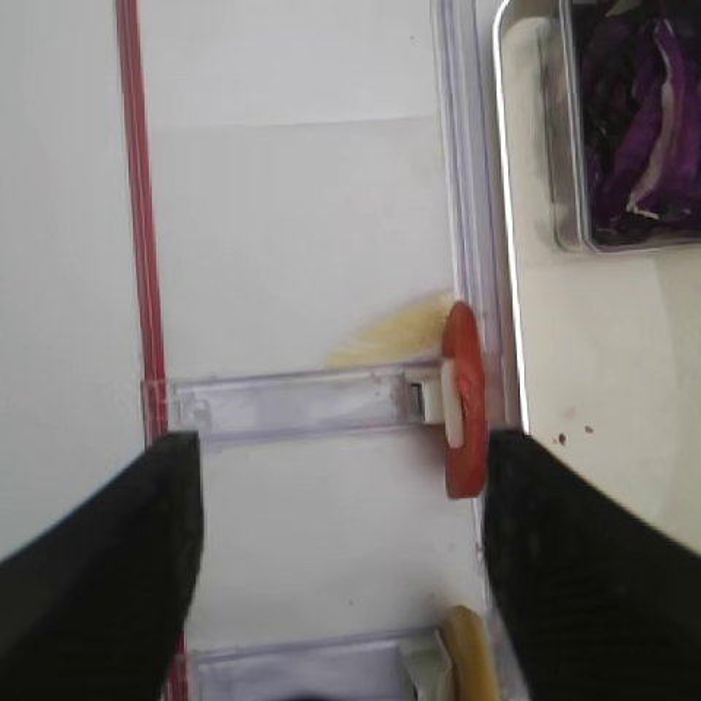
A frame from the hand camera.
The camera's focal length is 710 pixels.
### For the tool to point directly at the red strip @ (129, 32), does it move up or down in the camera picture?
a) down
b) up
b

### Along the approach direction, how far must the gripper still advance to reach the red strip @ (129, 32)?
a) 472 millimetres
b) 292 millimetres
b

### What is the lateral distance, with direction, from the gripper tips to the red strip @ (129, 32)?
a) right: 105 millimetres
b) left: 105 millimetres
b

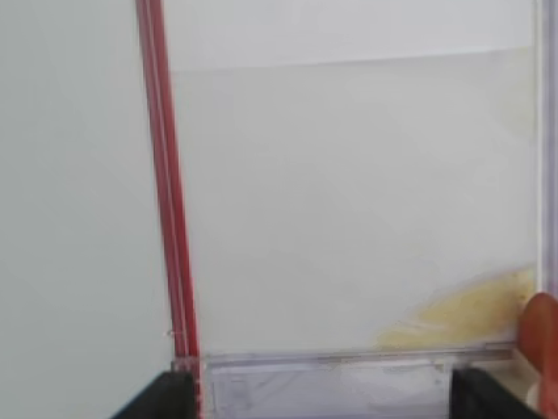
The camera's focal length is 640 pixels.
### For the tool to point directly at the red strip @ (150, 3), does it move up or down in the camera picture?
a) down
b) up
b

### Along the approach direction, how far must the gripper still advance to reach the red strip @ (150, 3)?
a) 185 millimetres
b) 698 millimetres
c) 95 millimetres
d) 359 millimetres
a

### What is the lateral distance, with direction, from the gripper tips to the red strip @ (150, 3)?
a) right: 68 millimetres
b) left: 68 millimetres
b

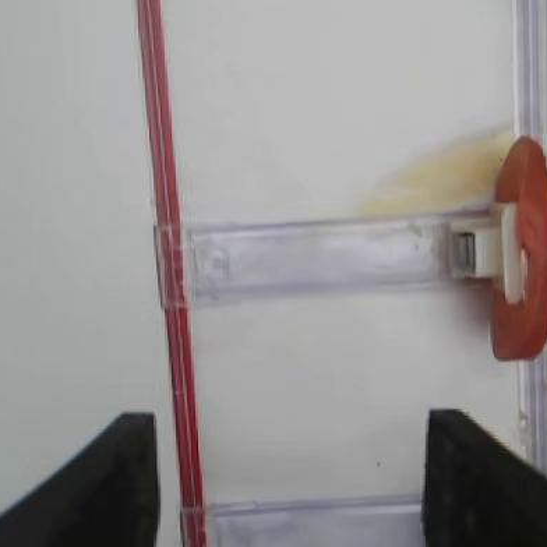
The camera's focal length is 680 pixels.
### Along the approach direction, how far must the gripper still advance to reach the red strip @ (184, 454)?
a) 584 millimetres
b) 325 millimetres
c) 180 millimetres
c

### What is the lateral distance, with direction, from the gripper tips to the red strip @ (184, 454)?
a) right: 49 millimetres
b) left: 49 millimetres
b

